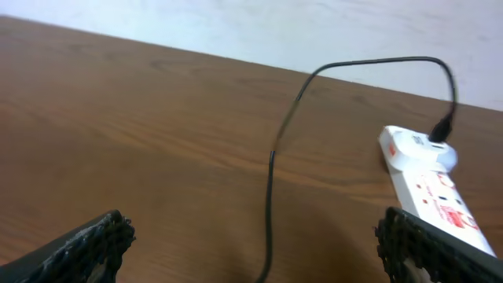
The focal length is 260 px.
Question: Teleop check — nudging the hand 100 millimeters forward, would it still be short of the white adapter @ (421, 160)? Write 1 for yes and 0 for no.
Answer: 1

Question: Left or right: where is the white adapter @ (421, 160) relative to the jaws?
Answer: right

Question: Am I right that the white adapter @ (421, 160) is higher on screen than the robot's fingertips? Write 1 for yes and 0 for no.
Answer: 1

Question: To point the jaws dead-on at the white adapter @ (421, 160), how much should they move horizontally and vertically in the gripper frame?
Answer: 198 millimeters to the right, 72 millimeters down

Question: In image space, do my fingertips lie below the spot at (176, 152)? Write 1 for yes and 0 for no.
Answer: 1

